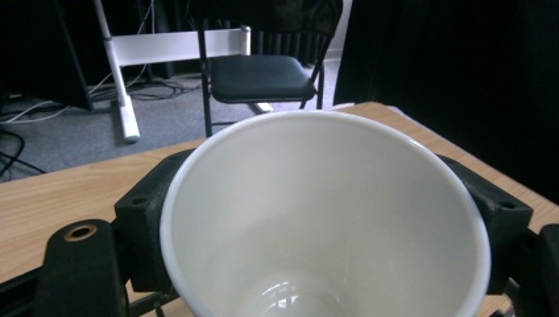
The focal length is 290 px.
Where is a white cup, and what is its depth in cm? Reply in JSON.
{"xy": [323, 218], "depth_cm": 11.2}
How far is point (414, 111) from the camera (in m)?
1.358
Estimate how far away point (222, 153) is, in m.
0.087
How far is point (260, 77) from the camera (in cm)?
106.2
